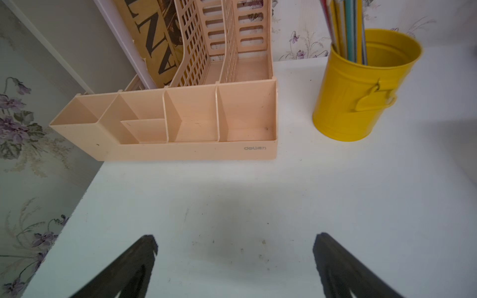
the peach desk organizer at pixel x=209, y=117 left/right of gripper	left
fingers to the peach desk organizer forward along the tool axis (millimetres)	207
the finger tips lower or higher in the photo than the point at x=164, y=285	higher
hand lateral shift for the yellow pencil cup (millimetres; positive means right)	146
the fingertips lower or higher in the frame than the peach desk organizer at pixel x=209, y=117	lower
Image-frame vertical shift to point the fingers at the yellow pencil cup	up
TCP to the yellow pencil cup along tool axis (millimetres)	144
